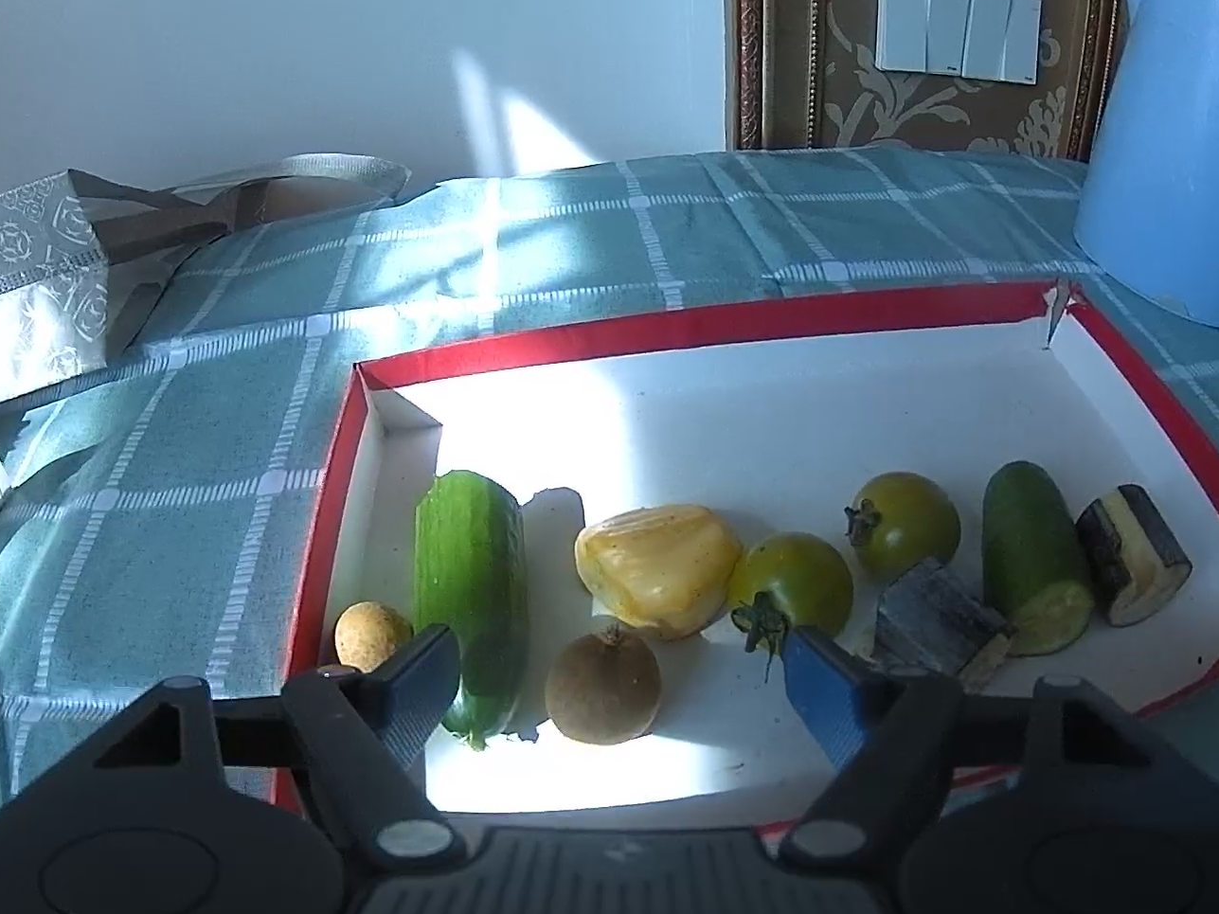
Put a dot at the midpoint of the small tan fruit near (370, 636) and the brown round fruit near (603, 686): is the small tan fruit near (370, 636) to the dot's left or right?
left

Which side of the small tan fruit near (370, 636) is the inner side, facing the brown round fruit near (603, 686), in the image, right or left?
right

